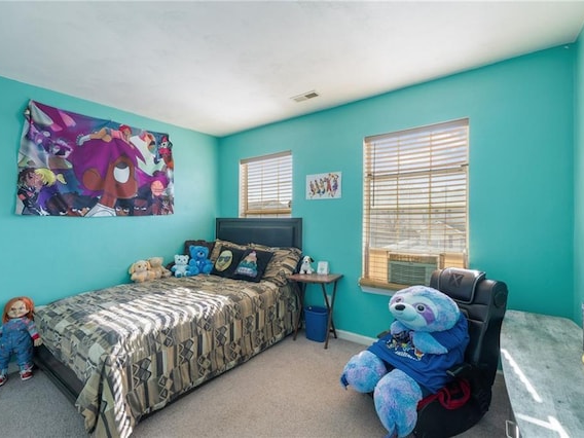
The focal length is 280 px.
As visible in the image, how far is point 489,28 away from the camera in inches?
77.7

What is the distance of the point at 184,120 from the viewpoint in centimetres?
368

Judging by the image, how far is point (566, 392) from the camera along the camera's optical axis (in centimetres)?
111

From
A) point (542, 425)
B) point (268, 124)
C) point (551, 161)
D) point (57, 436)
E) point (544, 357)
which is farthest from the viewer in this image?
point (268, 124)

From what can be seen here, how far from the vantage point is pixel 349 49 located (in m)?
2.18

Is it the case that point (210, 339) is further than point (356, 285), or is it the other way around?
point (356, 285)

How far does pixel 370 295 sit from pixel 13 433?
2.98 meters

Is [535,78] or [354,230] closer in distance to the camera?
[535,78]

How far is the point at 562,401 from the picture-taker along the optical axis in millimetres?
1055

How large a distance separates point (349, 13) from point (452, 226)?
1958 mm

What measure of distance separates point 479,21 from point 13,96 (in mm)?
3812

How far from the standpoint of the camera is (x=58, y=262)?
2774 millimetres

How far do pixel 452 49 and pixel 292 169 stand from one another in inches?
79.5

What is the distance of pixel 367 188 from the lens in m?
3.14

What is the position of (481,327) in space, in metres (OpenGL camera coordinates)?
(1.24, -0.71, -1.90)

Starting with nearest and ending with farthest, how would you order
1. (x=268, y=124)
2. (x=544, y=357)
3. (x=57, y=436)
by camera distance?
(x=544, y=357)
(x=57, y=436)
(x=268, y=124)

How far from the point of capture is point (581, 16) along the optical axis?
1.89 m

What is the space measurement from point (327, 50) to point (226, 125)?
209cm

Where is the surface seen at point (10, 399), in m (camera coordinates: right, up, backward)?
(-2.15, -1.38, -2.08)

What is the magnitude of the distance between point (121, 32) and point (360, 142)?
2330 mm

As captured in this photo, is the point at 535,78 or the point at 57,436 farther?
the point at 535,78

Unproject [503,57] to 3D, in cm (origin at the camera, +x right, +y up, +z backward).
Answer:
(170, 130, -235)

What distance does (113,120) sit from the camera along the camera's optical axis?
10.4ft
